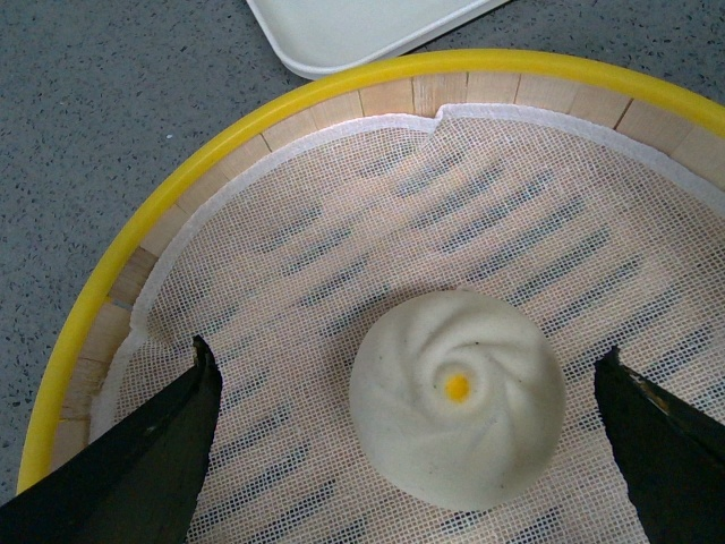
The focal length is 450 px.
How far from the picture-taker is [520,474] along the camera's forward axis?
10.2 centimetres

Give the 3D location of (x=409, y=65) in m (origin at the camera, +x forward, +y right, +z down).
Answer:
(0.141, 0.015, -0.067)

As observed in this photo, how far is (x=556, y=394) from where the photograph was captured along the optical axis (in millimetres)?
108

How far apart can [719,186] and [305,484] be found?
0.151m

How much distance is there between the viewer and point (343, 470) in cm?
13.5

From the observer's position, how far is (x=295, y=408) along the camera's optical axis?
5.68 inches

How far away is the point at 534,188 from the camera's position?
0.516 ft

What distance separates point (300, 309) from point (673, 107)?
0.127m

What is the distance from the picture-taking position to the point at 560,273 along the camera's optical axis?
148mm

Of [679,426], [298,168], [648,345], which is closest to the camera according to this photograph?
[679,426]

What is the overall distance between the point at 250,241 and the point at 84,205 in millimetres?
118

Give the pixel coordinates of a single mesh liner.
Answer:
[341,261]

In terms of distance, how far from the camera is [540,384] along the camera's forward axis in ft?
0.346

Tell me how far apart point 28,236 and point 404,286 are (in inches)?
7.59

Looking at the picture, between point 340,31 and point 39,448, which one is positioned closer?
point 39,448

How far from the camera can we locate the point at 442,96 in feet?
0.487

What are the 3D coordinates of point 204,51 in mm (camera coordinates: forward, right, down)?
(245, -86, -124)

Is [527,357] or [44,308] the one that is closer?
[527,357]
